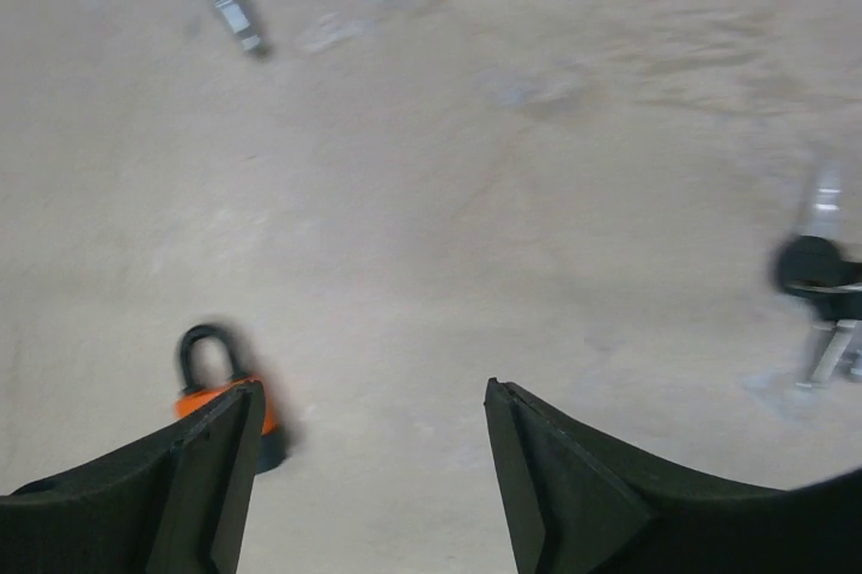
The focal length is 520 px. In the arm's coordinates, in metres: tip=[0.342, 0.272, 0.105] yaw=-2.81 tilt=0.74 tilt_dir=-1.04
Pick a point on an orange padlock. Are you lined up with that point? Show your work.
Orange padlock: pixel (195, 389)
Going straight down, the gripper lands at: (413, 333)
Gap right in the picture ≈ -0.102 m
Gap up in the picture ≈ -0.028 m
Picture right, in the arm's axes = (cos(yaw), sin(yaw)) = (cos(-2.81), sin(-2.81)) = (-0.946, -0.326)
Picture up, in the arm's axes = (-sin(yaw), cos(yaw)) = (0.326, -0.946)
Move = gap right * picture right + gap up * picture up = -0.102 * (-0.946, -0.326) + (-0.028) * (0.326, -0.946) = (0.087, 0.060) m
Target = tip + move = (0.342, 0.272) + (0.087, 0.060) = (0.429, 0.332) m
Length of the move = sqrt(0.087^2 + 0.060^2) = 0.106 m
Lined up (within 0.02 m)? 0.106 >= 0.02, so no
